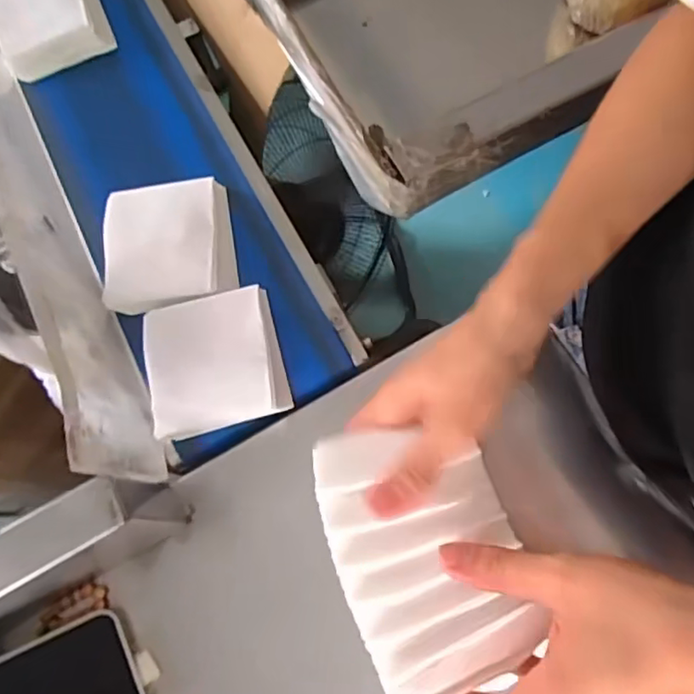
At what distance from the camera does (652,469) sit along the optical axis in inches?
14.87

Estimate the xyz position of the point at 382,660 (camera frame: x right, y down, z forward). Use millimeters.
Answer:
(18, 159, 311)

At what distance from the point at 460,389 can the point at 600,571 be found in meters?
0.106

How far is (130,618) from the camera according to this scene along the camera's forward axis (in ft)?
1.370

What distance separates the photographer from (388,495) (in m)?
0.314

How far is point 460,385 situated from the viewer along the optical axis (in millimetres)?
316

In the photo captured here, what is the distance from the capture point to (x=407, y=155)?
40.4cm

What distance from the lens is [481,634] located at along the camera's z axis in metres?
0.312

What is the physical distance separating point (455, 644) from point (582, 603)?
80mm

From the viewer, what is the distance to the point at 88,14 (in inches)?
21.66

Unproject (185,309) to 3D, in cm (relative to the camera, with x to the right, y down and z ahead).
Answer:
(-12.1, -2.9, 45.6)

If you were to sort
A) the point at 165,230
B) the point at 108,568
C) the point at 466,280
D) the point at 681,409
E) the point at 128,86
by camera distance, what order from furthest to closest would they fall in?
the point at 466,280 → the point at 128,86 → the point at 165,230 → the point at 108,568 → the point at 681,409

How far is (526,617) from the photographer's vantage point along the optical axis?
30.9 centimetres

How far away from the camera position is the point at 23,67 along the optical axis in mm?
553

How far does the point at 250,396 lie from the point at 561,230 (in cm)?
23.5

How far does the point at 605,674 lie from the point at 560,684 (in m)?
0.021

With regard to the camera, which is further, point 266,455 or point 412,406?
point 266,455

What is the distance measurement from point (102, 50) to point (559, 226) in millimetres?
475

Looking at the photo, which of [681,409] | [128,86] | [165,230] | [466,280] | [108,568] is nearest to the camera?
[681,409]

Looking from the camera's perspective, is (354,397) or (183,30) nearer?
(354,397)

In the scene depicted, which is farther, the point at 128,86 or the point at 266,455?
the point at 128,86

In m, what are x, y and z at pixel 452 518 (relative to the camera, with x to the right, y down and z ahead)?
(0.058, 0.094, 0.330)

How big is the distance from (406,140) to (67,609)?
393mm
